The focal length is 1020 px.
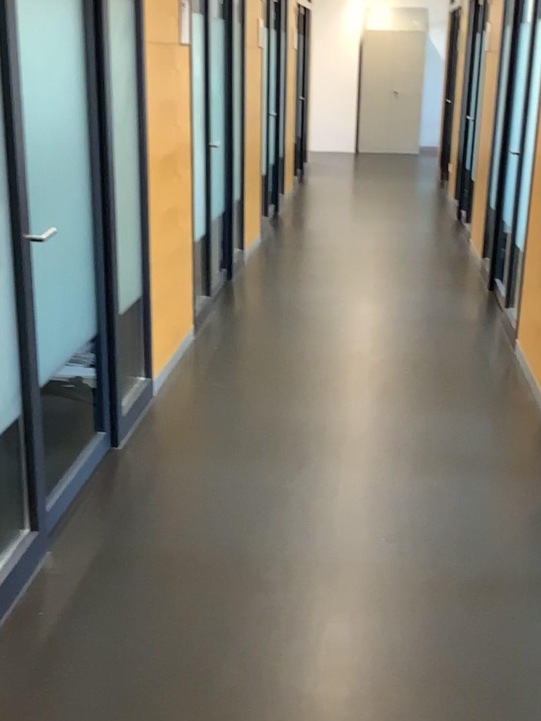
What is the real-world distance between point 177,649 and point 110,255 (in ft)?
5.72

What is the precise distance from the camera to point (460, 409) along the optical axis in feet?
15.1

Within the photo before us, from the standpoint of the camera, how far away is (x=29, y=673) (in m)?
2.63

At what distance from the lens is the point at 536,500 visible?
3.70 metres

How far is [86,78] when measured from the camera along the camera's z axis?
146 inches

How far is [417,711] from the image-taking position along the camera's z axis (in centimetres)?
251

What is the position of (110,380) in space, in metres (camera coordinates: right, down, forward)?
(-0.64, 0.08, 4.07)

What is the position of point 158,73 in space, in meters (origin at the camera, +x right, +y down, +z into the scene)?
(-0.52, -1.32, 4.72)

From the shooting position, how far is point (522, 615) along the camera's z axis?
294 cm

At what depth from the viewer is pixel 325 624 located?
2.88 metres

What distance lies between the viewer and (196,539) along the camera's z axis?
337 centimetres

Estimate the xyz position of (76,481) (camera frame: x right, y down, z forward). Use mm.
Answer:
(-711, 444, 3752)

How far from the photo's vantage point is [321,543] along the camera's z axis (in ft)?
11.0
